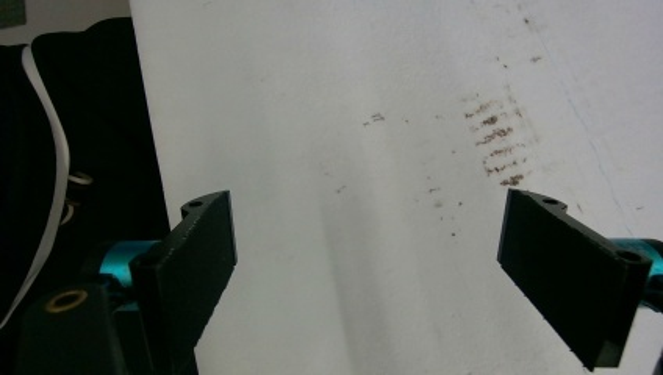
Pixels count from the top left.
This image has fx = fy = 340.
[request] What distance is the spot at (105, 144) from the camera at?
(A) 35 cm (B) 76 cm
[reply] (A)
[request] Measured from the camera, is the spot at (144, 313) farther than the spot at (89, 180)?
(A) Yes (B) No
[reply] (B)
[request] So how far away from us is the spot at (225, 88) in this picture?
(A) 52 cm (B) 6 cm (C) 12 cm (D) 25 cm
[reply] (D)
